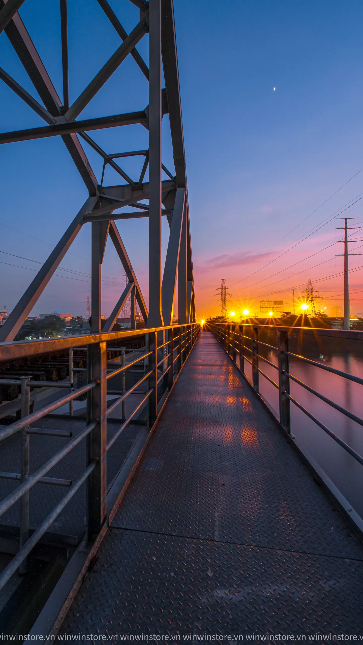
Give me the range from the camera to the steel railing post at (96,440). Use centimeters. 197.1 centimeters.
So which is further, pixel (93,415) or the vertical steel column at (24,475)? Pixel (93,415).
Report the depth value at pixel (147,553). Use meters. 1.934 meters.
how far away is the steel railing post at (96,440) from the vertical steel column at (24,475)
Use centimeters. 44.1 centimeters.
